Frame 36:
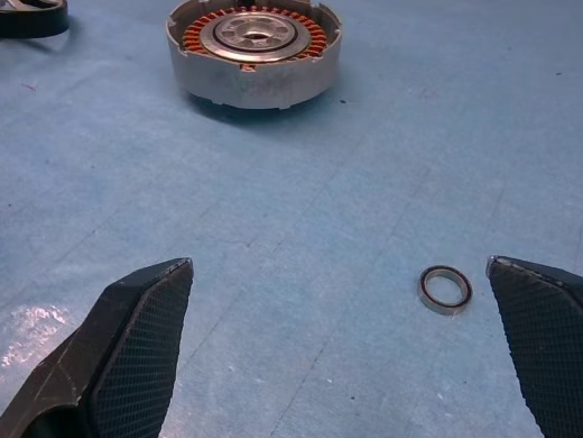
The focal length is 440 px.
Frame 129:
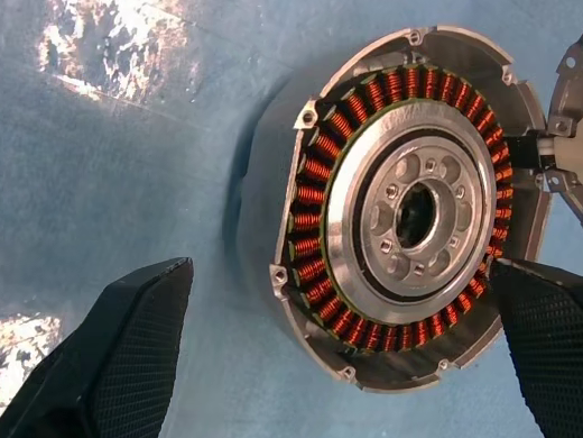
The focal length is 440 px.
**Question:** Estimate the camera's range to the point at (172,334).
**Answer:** 3.4 inches.

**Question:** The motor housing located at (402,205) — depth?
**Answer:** 4.8 inches.

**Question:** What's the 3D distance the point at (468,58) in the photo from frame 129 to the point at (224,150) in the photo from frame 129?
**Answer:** 2.8 inches.

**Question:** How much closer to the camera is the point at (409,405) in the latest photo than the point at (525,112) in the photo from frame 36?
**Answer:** 3.5 inches.

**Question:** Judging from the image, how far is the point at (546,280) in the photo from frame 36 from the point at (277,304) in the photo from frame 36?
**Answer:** 4.1 inches.

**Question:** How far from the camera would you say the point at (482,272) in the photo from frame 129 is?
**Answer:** 5.4 inches.

